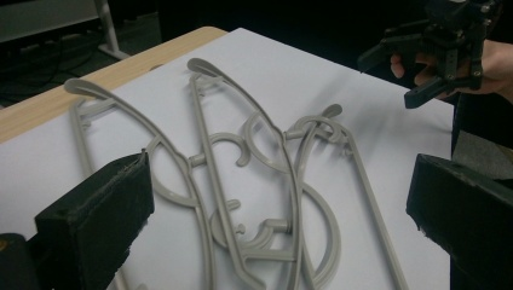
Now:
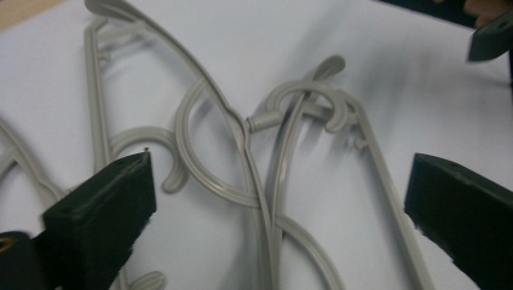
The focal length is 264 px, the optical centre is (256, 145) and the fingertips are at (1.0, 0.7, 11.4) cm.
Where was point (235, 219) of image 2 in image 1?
[278, 181]
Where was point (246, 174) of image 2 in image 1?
[284, 159]
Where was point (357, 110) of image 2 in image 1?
[348, 135]
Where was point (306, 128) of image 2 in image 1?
[317, 143]
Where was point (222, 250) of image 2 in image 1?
[270, 195]
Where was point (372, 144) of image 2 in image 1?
[355, 154]
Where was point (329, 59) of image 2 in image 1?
[332, 106]
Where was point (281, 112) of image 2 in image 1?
[303, 131]
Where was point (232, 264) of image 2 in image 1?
[275, 201]
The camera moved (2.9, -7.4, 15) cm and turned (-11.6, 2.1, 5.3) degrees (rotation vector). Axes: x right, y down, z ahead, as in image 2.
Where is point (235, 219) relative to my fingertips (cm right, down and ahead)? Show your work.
Same point in image 1: (278, 181)
Lens distortion: small
With the camera's turn undone = (278, 181) rotated by (11.6, -2.1, -5.3) degrees = (269, 126)
Parallax in y = 126 - 219 = -93 px
Pixels from centre = 126 - 145 = -19 px
Depth = (focal length * move down - pixels from centre * move ahead) / parallax = (264 * (-7.4) - (-19) * 15) / (-93) = (-1953.6 - (-285)) / (-93) = -1668.6 / (-93) = 17.9 cm
Right of the camera = (x - centre x) * depth / focal length = (235 - 256) * 17.9 / 264 = -1.4 cm
Down from the camera = (y - centre y) * depth / focal length = (219 - 145) * 17.9 / 264 = 5.0 cm
Offset = (right, down, depth) - fingertips = (-1.4, 5.0, 17.9) - (1.0, 0.7, 11.4) = (-2.4, 4.3, 6.5) cm
Between the fingers? no
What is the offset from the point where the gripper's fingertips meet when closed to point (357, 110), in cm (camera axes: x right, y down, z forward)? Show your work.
Same point in image 1: (348, 135)
Lens distortion: small
With the camera's turn undone = (348, 135) rotated by (11.6, -2.1, -5.3) degrees = (336, 73)
Parallax in y = 73 - 110 = -37 px
Pixels from centre = 73 - 145 = -72 px
Depth = (focal length * move down - pixels from centre * move ahead) / parallax = (264 * (-7.4) - (-72) * 15) / (-37) = (-1953.6 - (-1080)) / (-37) = -873.6 / (-37) = 23.6 cm
Right of the camera = (x - centre x) * depth / focal length = (357 - 256) * 23.6 / 264 = 9.0 cm
Down from the camera = (y - centre y) * depth / focal length = (110 - 145) * 23.6 / 264 = -3.1 cm
Offset = (right, down, depth) - fingertips = (9.0, -3.1, 23.6) - (1.0, 0.7, 11.4) = (8.0, -3.8, 12.2) cm
Between the fingers? no
